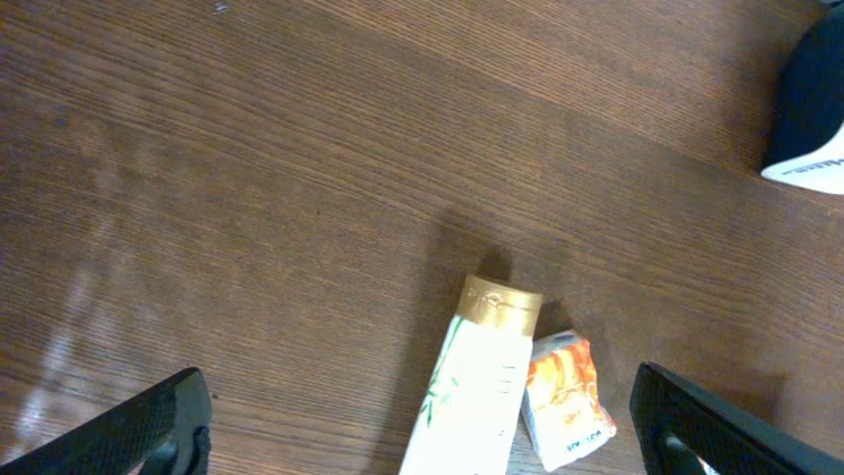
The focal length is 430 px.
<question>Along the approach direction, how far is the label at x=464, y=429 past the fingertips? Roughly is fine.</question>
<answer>Roughly 10 cm ahead of the tips.</answer>
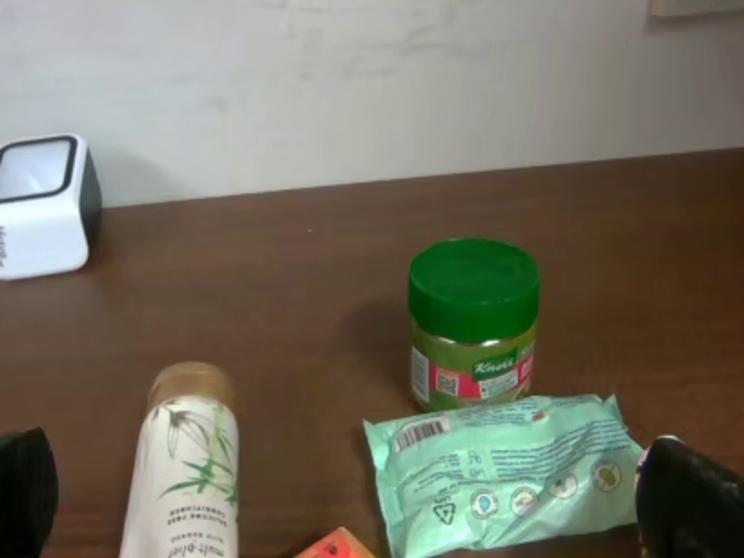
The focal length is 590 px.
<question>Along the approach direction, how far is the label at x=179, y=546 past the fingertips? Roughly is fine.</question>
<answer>Roughly 8 cm ahead of the tips.</answer>
